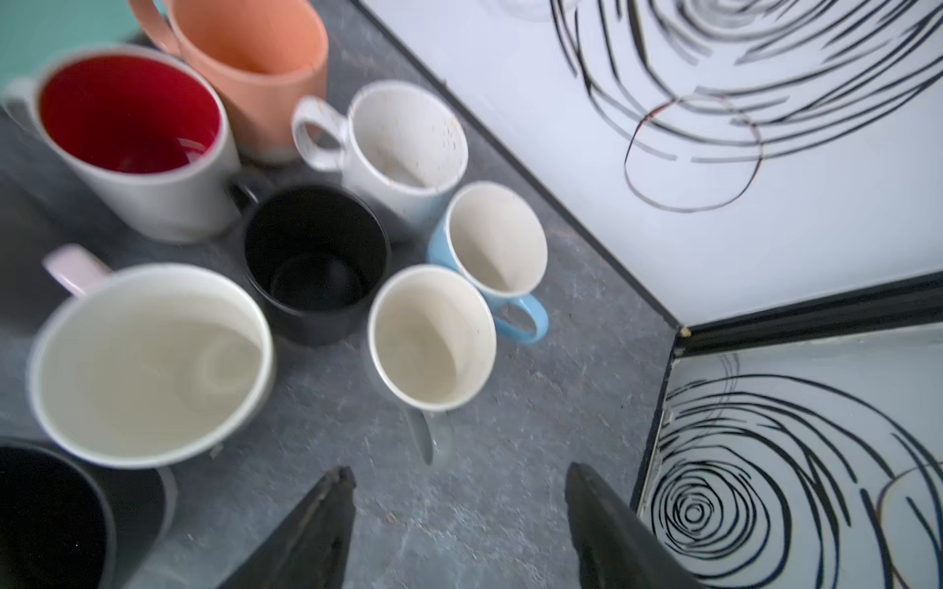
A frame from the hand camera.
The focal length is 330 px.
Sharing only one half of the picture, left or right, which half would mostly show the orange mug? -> left
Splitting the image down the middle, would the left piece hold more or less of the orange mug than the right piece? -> more
